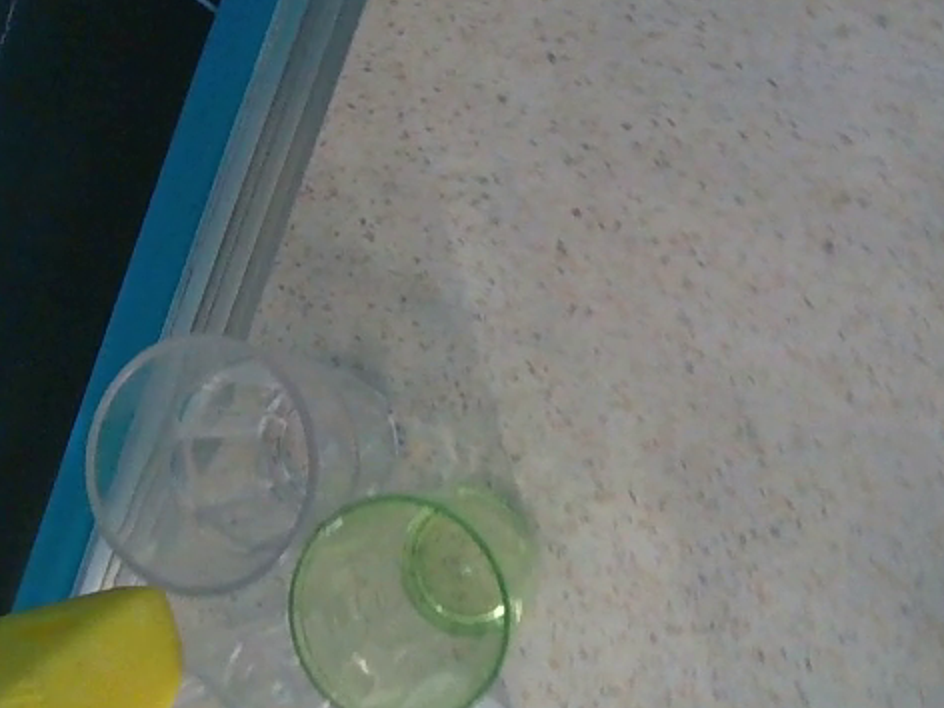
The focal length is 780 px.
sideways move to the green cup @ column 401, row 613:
6.5 cm to the left
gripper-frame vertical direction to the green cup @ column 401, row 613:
down
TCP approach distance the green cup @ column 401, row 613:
16.5 cm
